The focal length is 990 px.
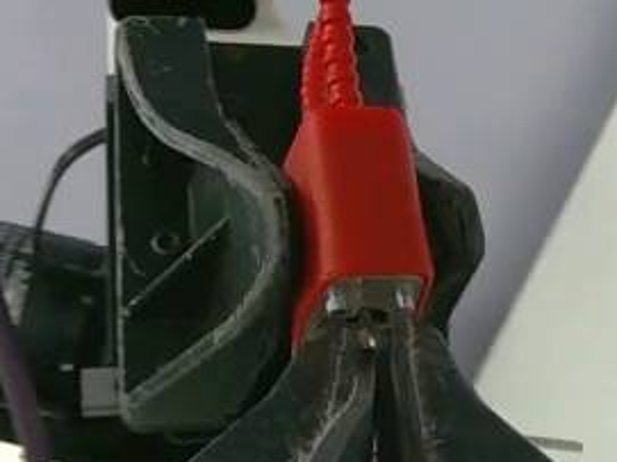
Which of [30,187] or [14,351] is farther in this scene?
[30,187]

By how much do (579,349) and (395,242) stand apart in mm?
513

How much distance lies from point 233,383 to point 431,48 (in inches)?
22.30

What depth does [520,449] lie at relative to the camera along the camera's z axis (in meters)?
0.092

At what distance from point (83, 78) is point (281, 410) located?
61.6 cm

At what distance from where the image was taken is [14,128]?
69.5cm

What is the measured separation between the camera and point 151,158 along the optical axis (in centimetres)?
23.1

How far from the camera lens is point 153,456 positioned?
1.079 ft

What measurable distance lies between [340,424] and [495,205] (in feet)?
2.210

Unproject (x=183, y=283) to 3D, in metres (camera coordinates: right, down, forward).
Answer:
(-0.025, 0.010, 0.203)

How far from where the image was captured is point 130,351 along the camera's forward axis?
214mm

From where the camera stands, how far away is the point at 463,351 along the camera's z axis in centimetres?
79.7

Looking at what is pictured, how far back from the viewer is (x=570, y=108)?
74.2 cm

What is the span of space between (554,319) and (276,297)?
1.792ft

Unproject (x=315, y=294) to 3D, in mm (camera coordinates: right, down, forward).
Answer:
(1, 9, 149)

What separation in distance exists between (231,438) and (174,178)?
14.0 cm

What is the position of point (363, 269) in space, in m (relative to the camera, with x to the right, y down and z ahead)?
(0.008, 0.006, 0.143)

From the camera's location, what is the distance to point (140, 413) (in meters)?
0.203

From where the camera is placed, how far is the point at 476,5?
71.0 centimetres
